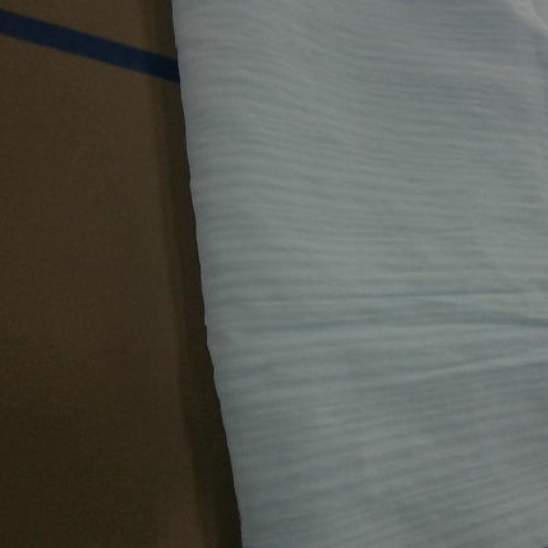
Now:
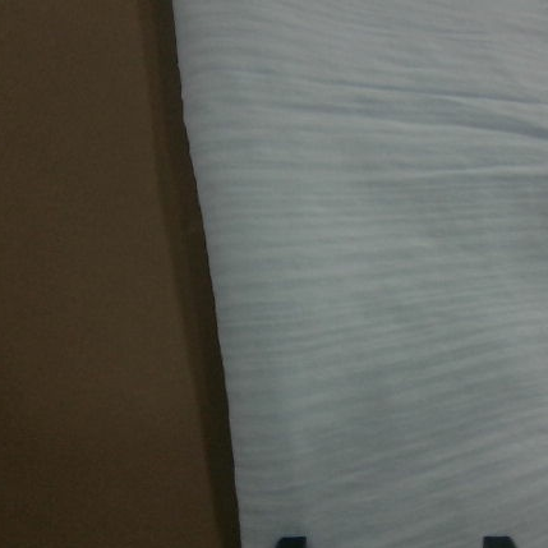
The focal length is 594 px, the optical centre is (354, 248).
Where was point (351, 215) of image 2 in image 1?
[359, 423]
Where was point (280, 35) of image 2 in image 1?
[294, 258]
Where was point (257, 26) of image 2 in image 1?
[274, 254]
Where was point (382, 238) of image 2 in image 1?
[386, 442]
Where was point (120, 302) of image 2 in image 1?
[157, 528]
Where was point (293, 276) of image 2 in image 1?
[308, 490]
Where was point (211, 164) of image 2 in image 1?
[236, 390]
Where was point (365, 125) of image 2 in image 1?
[370, 333]
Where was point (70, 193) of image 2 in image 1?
[113, 428]
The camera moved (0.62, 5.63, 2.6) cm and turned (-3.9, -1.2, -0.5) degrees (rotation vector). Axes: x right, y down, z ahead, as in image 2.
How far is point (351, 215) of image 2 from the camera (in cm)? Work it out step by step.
Match in image 1: (359, 423)
Lens distortion: small
Corrected for the turn = (359, 423) rotated by (3.9, 1.2, 0.5) degrees = (370, 380)
Shift in y = 380 - 215 = 165 px
Pixels from centre = 380 - 248 = 132 px
Depth = (focal length · move down - pixels from centre · move ahead) / shift = (594 · 5.63 - 132 · 2.6) / 165 = (3344.22 - 343.2) / 165 = 3001.02 / 165 = 18.2 cm
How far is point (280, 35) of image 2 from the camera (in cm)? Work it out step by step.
Match in image 1: (294, 258)
Lens distortion: small
Corrected for the turn = (294, 258) rotated by (3.9, 1.2, 0.5) degrees = (307, 217)
Shift in y = 217 - 35 = 182 px
Pixels from centre = 217 - 248 = -31 px
Depth = (focal length · move down - pixels from centre · move ahead) / shift = (594 · 5.63 - (-31) · 2.6) / 182 = (3344.22 - (-80.6)) / 182 = 3424.82 / 182 = 18.8 cm
